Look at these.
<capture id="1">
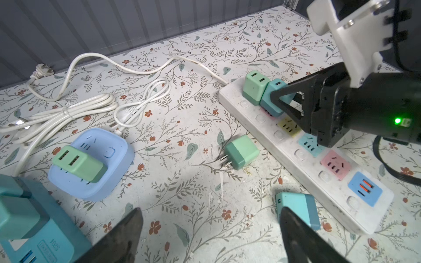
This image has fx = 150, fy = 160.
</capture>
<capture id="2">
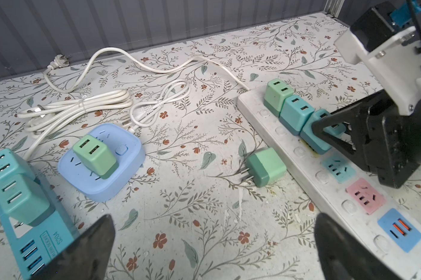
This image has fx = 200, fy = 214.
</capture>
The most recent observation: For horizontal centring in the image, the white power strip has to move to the left.
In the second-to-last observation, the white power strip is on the right.
